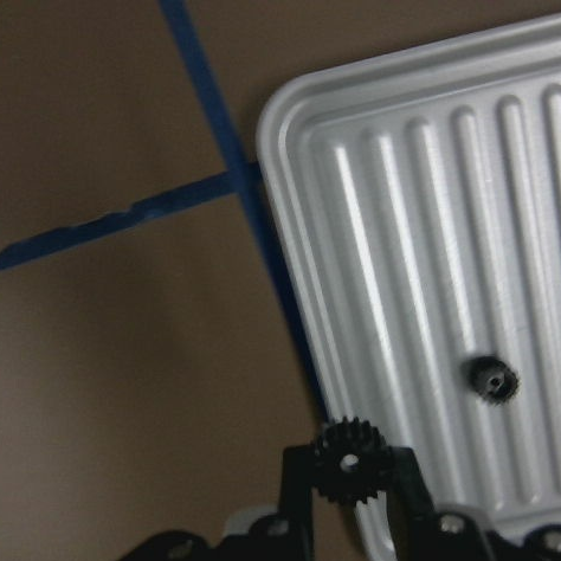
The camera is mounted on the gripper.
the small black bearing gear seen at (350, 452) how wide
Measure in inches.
approximately 0.8 inches
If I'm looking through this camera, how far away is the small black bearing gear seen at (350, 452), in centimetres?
approximately 14.9 centimetres
